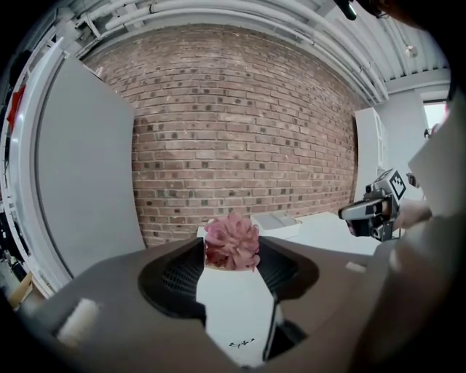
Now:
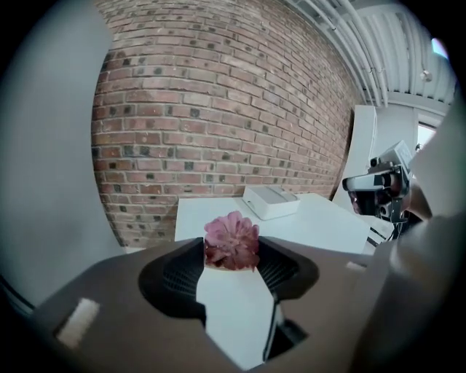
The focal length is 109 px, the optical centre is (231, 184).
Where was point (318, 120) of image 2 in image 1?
[315, 143]
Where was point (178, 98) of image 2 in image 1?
[192, 155]
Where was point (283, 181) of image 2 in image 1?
[288, 206]
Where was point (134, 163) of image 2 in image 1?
[165, 202]
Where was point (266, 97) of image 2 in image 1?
[258, 140]
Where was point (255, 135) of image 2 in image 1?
[254, 173]
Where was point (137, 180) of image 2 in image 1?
[168, 213]
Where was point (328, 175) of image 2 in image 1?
[339, 191]
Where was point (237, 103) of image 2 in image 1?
[235, 151]
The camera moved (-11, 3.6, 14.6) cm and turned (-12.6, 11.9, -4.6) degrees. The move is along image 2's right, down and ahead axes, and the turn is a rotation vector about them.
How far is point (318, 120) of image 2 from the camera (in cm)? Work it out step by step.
Same point in image 1: (315, 143)
Lens distortion: too large to triangulate
Estimated depth ≈ 65.4 cm
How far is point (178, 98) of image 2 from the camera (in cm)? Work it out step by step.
Same point in image 1: (192, 155)
Lens distortion: too large to triangulate
Estimated depth ≈ 35.4 cm
